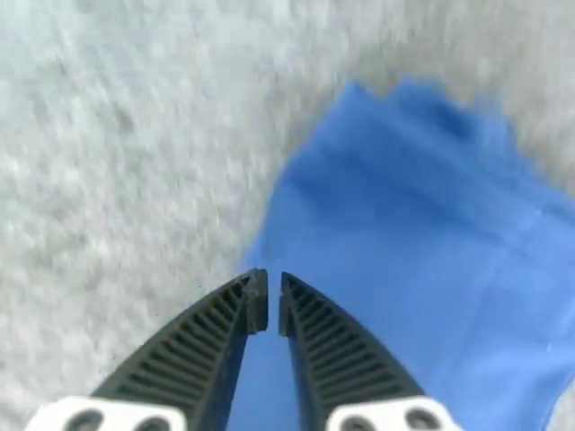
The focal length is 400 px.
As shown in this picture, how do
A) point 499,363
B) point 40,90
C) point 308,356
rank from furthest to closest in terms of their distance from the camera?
point 499,363, point 40,90, point 308,356

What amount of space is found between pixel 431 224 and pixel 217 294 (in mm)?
87

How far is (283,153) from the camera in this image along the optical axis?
6.06 inches

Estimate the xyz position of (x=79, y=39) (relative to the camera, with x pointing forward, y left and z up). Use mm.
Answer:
(139, 74, 61)

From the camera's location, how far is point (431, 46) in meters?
0.15

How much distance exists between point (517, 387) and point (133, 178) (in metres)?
0.17

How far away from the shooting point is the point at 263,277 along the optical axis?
0.13 metres

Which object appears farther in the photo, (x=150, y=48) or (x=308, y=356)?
(x=150, y=48)

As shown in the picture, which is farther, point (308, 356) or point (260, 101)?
point (260, 101)

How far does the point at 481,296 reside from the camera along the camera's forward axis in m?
0.16

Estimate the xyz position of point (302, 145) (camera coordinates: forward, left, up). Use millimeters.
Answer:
(154, -2, 27)

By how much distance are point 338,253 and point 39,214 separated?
11.2 centimetres

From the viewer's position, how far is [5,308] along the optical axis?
155 mm

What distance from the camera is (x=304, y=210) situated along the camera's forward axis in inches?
6.11

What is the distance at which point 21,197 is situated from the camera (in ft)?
0.48

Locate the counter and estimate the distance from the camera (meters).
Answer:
(118, 153), 0.148 meters

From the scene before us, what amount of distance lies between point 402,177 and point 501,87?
52 millimetres

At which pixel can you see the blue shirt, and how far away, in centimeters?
(422, 252), 15.7 centimeters

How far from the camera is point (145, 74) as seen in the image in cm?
14.3
